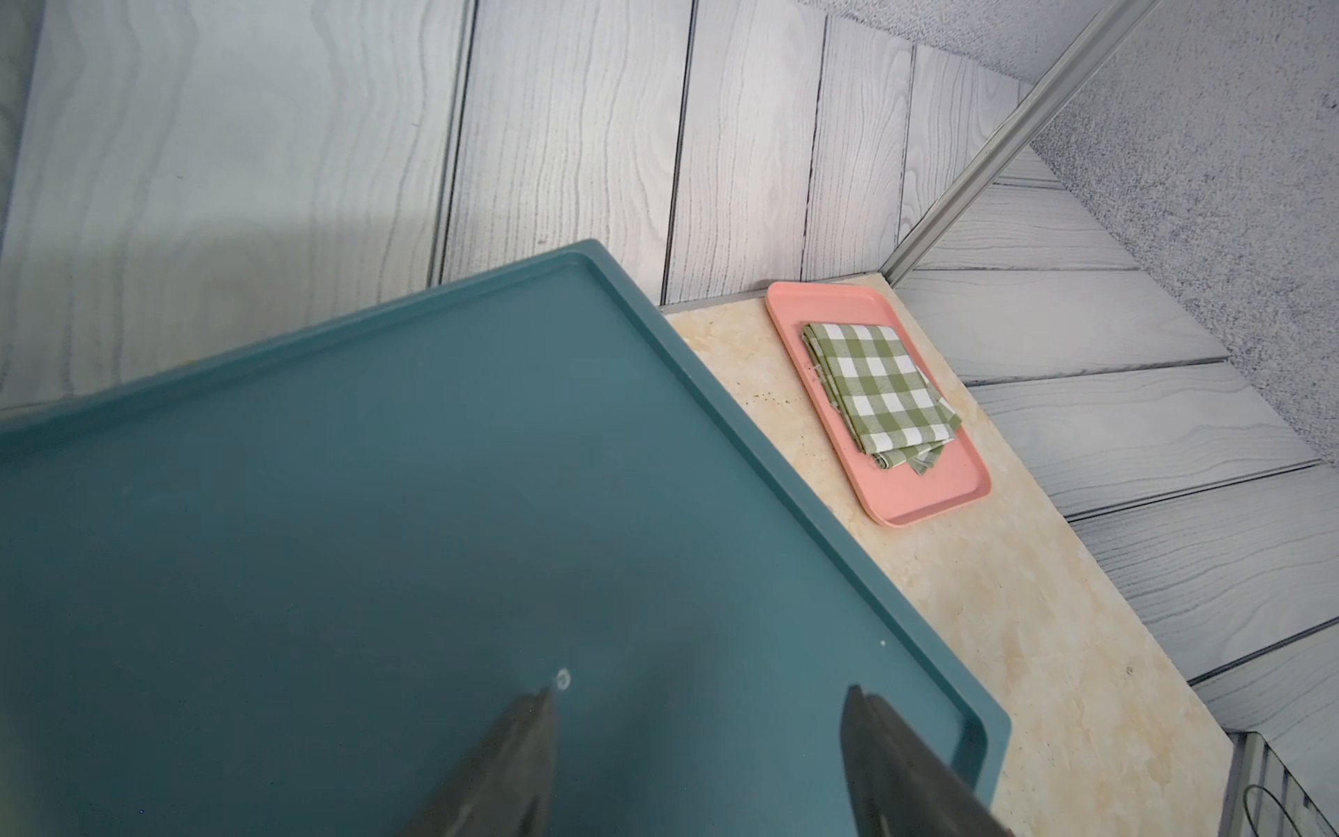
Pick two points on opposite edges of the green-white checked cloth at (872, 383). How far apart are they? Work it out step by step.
Actual size: about 19.6 cm
Endpoints: (828, 323), (932, 464)
Apparent size = sqrt((932 - 828)^2 + (464 - 323)^2) = 175 px
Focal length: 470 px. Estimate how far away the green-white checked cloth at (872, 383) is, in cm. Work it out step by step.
Distance = focal length * actual size / apparent size = 470 * 19.6 / 175 = 52.6 cm
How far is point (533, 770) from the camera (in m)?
0.082
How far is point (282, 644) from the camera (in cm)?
8.9
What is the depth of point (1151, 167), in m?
0.525
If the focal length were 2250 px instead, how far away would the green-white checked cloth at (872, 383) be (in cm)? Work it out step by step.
Distance = focal length * actual size / apparent size = 2250 * 19.6 / 175 = 252.0 cm
